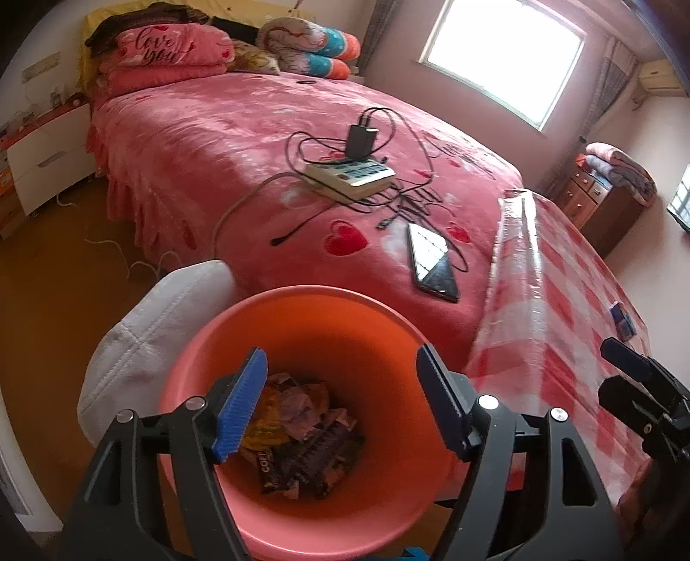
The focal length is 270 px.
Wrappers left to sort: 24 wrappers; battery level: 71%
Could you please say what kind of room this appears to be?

A bedroom

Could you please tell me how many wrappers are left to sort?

There are 24 wrappers left to sort.

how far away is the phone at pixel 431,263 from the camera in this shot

32.9cm

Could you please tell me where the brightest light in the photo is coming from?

The window at the back

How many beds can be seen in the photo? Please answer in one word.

One

